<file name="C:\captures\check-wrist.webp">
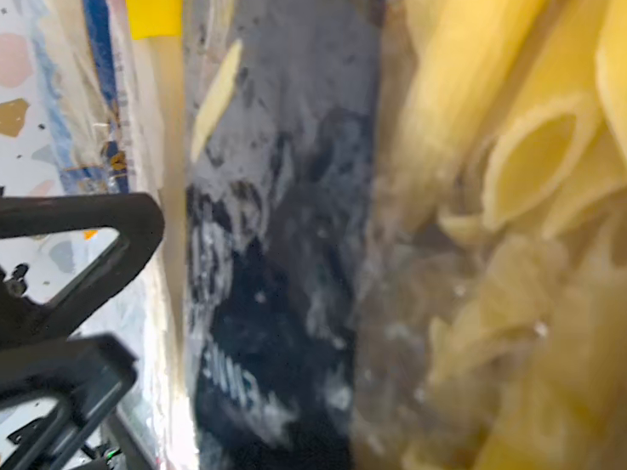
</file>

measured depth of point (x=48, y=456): 17 cm
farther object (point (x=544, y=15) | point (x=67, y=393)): point (x=67, y=393)
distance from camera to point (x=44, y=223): 21 cm
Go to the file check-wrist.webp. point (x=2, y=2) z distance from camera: 76 cm
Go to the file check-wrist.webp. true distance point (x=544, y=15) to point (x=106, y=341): 13 cm
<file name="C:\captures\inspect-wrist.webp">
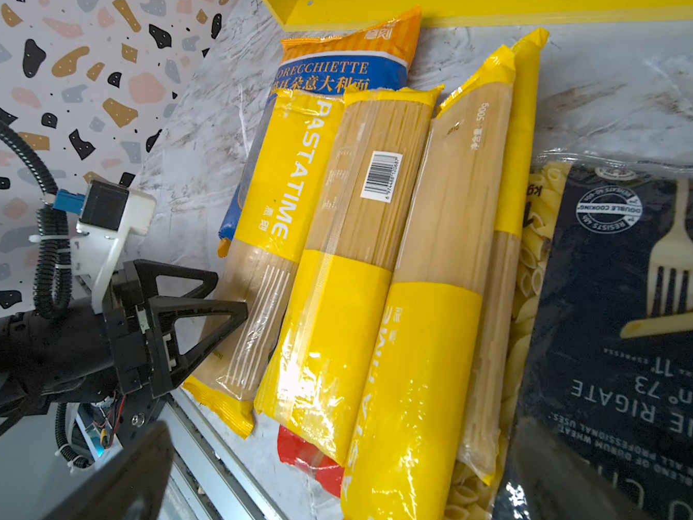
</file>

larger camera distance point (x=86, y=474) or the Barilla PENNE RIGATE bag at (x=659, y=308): point (x=86, y=474)
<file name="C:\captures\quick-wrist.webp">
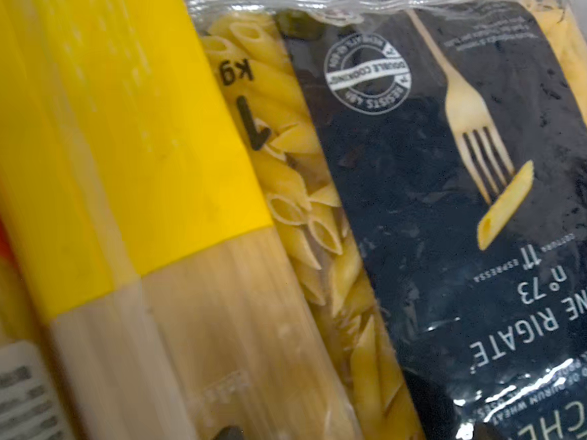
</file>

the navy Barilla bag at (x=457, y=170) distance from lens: 12 cm
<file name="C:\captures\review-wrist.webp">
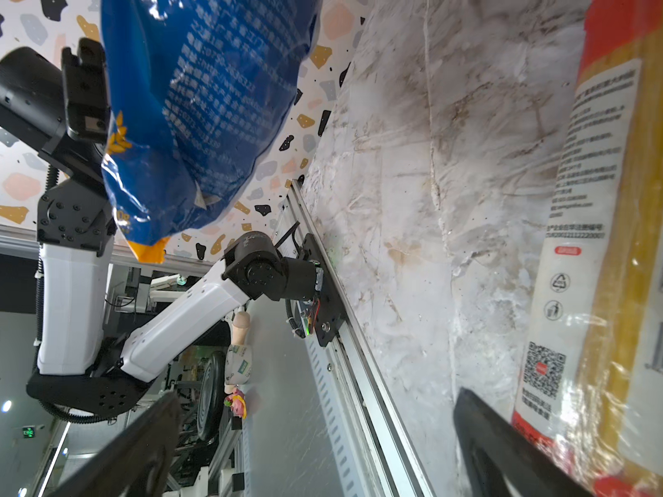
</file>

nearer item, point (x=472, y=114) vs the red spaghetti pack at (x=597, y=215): the red spaghetti pack at (x=597, y=215)
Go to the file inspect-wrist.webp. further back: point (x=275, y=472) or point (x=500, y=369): point (x=275, y=472)
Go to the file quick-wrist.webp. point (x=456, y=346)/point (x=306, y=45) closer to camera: point (x=456, y=346)
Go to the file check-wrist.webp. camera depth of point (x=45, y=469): 17 cm
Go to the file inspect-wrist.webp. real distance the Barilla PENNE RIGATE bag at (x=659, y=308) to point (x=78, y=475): 57 cm
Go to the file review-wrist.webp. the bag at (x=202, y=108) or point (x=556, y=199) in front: the bag at (x=202, y=108)
